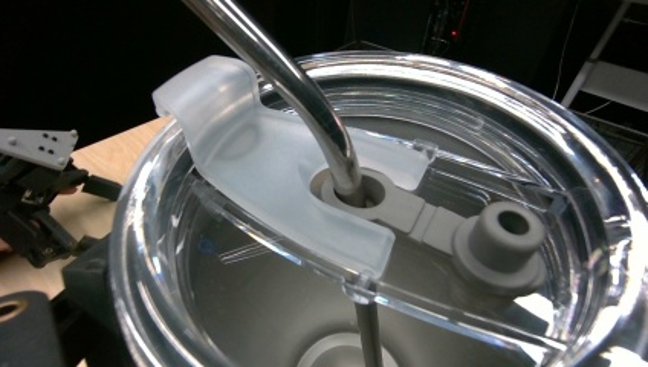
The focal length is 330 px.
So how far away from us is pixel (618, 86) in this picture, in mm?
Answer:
That's 1446 mm.
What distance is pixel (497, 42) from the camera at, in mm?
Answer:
Somewhere near 1556 mm.
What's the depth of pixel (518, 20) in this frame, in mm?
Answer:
Estimated at 1445 mm.
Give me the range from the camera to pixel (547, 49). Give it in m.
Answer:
It's 1.431 m away.
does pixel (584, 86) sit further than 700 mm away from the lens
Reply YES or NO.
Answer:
YES.
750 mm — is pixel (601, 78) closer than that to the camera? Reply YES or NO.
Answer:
NO.
